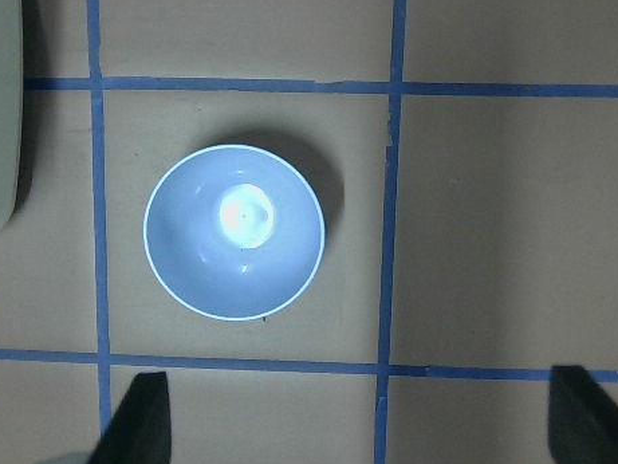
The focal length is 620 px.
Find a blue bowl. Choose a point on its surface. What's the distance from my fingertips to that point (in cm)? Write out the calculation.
Where the fingertips would meet: pixel (354, 382), depth ≈ 16.0 cm
Blue bowl: pixel (232, 231), depth ≈ 49.1 cm
Ahead = object depth - fingertip depth = 49.1 - 16.0 = 33.1 cm
Right of the fingertips ≈ -7.1 cm
Down from the fingertips ≈ -0.1 cm
Total distance = √(ahead² + right² + down²) = √(33.1² + (-7.1)² + (-0.1)²) = 33.9 cm
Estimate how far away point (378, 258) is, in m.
0.50
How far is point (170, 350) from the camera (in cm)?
51.8
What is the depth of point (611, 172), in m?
0.48
